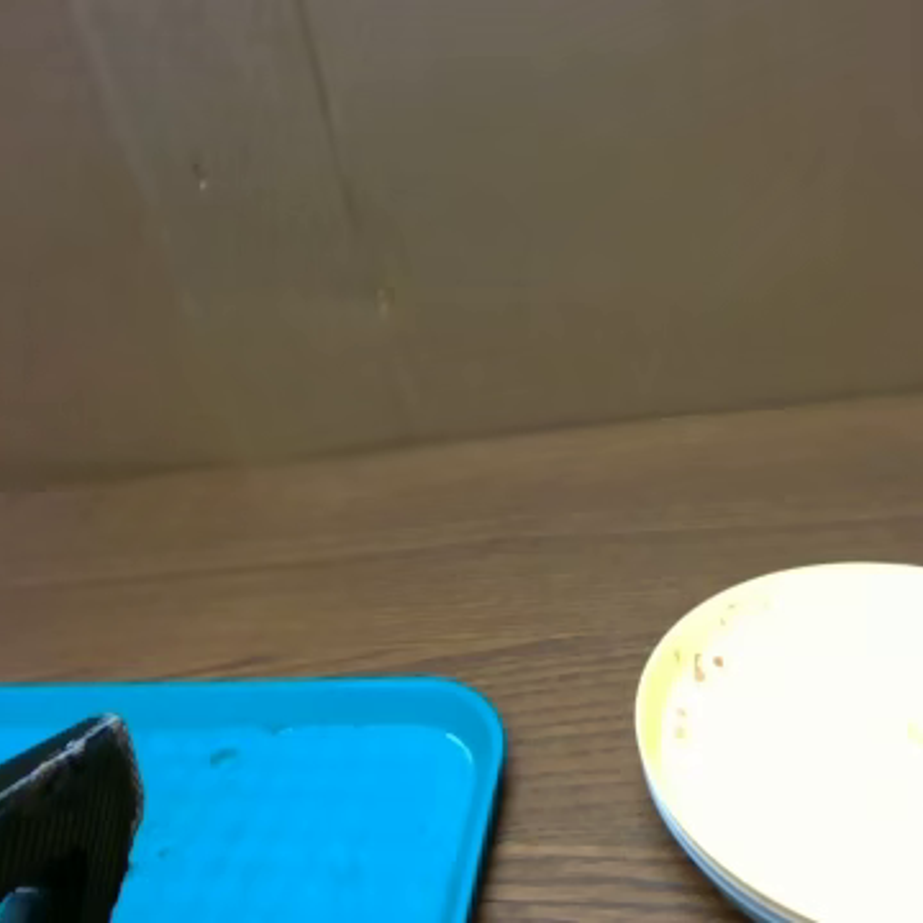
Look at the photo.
Relative move from jaws to the turquoise tray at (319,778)?
[A] 4 inches right; 8 inches up; 7 inches forward
[B] 4 inches left; 8 inches down; 7 inches forward
[C] 4 inches right; 8 inches down; 7 inches forward
[D] 4 inches left; 8 inches up; 7 inches forward
Answer:
[B] 4 inches left; 8 inches down; 7 inches forward
Ignoring left-right and up-down, how far ahead of the fingers along the gripper's axis is the white plate at (814,675)?
[A] 15 inches
[B] 28 inches
[C] 8 inches
[D] 4 inches
Answer:
[C] 8 inches
Which way must you shift to be aligned with the white plate at (814,675): left or right?
[A] right
[B] left
Answer:
[A] right
